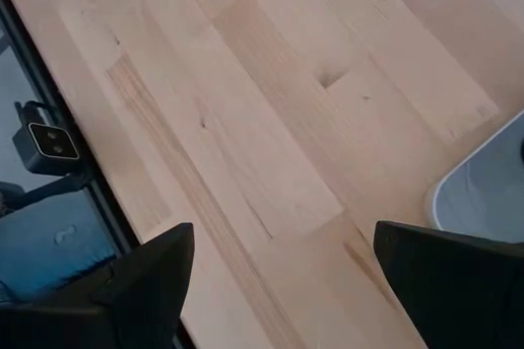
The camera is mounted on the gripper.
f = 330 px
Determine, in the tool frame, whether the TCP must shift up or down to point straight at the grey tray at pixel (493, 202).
down
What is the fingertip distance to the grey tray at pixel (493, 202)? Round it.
22 centimeters
